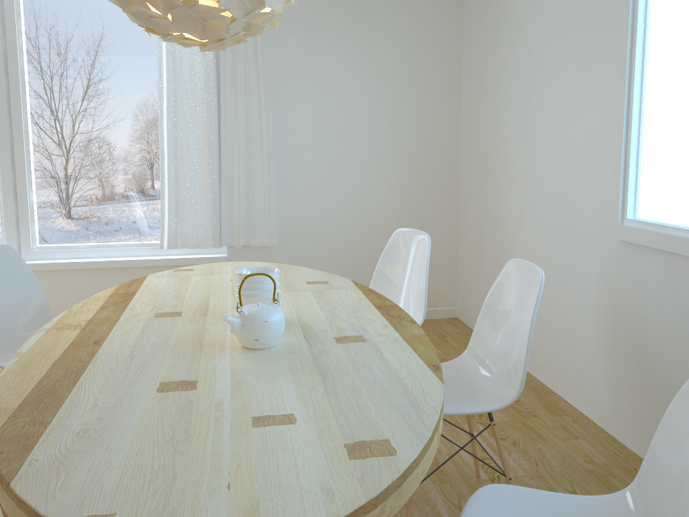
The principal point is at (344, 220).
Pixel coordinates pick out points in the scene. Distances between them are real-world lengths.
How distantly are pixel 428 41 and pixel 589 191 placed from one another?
6.32ft

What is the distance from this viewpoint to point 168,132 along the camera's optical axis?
3.92 m

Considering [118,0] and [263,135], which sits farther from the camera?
[263,135]

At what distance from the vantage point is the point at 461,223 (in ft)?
14.4

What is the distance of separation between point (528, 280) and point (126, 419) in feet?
4.42

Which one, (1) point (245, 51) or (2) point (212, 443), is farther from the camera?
(1) point (245, 51)

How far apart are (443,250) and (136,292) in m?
2.63

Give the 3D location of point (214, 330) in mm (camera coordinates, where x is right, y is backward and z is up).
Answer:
(-407, -1861, -341)

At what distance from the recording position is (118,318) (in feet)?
6.55

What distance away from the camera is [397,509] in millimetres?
1039

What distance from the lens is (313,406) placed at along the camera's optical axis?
4.29ft

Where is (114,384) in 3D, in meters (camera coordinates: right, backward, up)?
(-0.56, -1.44, -0.39)

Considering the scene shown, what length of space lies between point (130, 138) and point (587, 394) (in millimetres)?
3203

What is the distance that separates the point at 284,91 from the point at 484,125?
1.38 metres

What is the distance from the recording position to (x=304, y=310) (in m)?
2.08

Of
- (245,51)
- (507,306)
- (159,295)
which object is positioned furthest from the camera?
(245,51)

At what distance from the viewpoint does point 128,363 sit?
1.58m

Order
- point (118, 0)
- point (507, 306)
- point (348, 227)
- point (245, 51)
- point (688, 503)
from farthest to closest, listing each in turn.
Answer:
1. point (348, 227)
2. point (245, 51)
3. point (507, 306)
4. point (118, 0)
5. point (688, 503)

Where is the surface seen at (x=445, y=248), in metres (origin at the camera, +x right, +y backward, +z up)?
(0.76, -4.47, -0.21)

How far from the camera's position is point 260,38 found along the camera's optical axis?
3.97 m

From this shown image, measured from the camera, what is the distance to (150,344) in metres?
1.73

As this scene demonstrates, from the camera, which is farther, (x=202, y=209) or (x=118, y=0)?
(x=202, y=209)

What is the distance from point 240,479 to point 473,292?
11.1 feet
